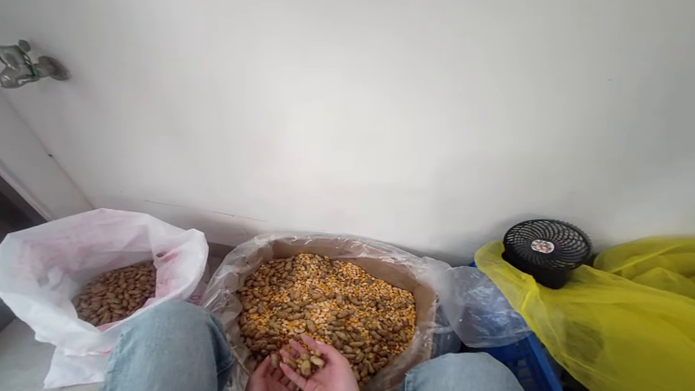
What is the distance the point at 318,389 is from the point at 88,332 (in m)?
0.374

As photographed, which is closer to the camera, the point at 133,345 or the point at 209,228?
the point at 133,345

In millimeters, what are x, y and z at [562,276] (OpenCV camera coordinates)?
(421, 215, 608)

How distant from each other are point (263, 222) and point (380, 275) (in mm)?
381

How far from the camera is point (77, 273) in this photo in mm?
690

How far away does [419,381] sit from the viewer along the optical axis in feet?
1.288

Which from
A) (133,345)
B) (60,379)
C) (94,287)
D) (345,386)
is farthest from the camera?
(94,287)

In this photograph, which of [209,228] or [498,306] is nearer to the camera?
[498,306]

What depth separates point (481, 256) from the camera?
633 millimetres

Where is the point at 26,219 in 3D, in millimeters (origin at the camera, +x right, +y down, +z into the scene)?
(-772, 75, 629)

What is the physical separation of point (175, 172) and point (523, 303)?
2.643ft

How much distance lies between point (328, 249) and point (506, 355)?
0.463 meters

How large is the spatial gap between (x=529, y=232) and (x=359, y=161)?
0.414m

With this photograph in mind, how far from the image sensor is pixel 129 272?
30.49 inches

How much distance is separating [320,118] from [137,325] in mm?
544

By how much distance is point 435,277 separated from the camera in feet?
2.133

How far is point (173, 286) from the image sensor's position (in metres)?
0.606

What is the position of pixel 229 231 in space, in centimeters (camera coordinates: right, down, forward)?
(-34.8, 14.0, 82.6)

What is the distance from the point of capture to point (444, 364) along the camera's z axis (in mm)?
392

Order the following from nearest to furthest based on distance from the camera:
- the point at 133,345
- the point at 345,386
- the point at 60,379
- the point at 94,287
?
the point at 133,345 → the point at 345,386 → the point at 60,379 → the point at 94,287

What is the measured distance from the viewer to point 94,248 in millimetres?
630

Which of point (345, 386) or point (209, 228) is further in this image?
point (209, 228)

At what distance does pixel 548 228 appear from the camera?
634 millimetres
